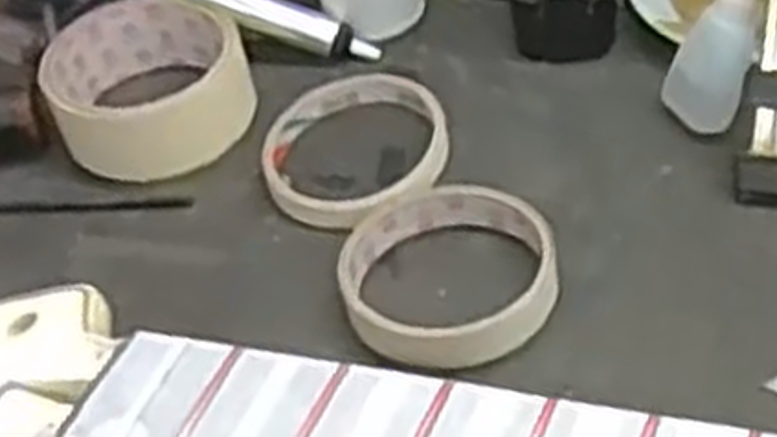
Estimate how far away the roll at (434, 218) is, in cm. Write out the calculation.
Edge pixels: (336, 277), (559, 277)
Physical size ≈ 8.7 cm
Size in the image = 559 - 336 = 223 px
Focal length ≈ 1420 px
Depth = focal length × physical size / size in the image = 1420 × 8.7 / 223 = 55.4 cm
